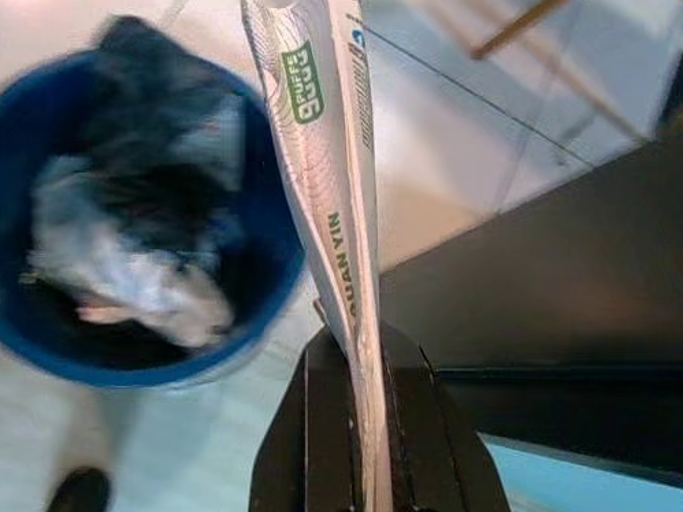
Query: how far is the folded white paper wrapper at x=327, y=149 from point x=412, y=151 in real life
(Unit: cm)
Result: Around 79.5 centimetres.
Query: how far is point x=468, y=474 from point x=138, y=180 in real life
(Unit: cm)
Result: Around 50.7 centimetres.
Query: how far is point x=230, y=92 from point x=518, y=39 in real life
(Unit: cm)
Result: Around 69.1 centimetres.
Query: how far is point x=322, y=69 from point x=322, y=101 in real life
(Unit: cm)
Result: Around 0.8 centimetres.
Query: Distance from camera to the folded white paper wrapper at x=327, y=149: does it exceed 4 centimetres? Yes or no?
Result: Yes.
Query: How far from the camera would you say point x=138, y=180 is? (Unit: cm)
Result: Around 52.1 centimetres.
